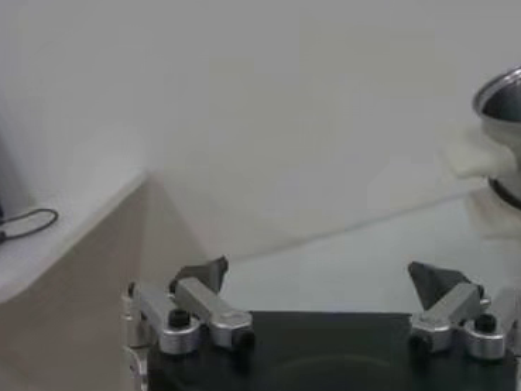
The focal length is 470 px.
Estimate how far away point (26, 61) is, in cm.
73.9
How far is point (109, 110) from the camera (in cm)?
75.0
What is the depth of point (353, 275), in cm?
63.8
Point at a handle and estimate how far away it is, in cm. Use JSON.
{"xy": [479, 158], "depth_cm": 37.1}
